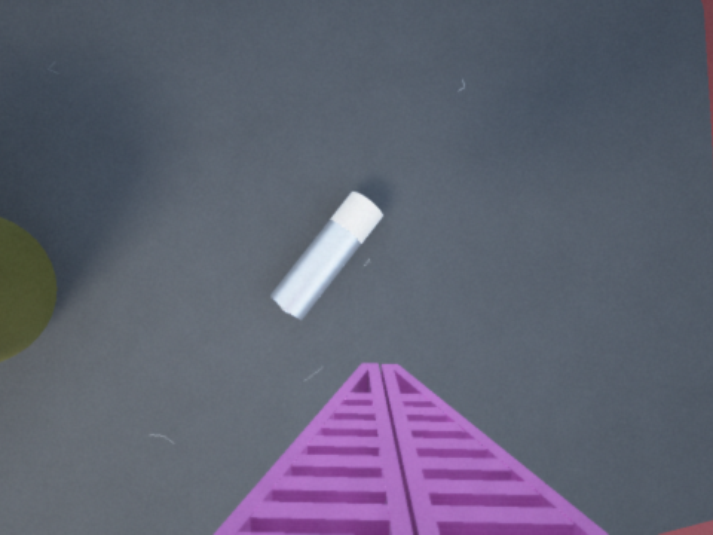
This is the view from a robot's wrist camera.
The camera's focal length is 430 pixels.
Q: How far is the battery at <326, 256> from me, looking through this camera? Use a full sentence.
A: The distance from the camera to the battery at <326, 256> is 21.4 centimeters.
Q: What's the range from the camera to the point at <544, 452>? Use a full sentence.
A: Measured from the camera, the point at <544, 452> is 26.7 centimeters away.
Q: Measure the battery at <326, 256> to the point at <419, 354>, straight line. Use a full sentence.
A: Measured in 3D, the distance from the battery at <326, 256> to the point at <419, 354> is 8.4 centimeters.
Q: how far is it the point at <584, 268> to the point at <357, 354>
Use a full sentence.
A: The Euclidean distance from the point at <584, 268> to the point at <357, 354> measures 15.2 centimeters.
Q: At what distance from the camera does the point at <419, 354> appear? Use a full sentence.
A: The image puts the point at <419, 354> at a depth of 24.8 centimeters.
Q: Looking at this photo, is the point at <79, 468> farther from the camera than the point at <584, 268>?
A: No
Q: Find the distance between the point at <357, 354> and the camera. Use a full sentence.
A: From where the picture was taken, the point at <357, 354> is about 24.0 centimeters away.
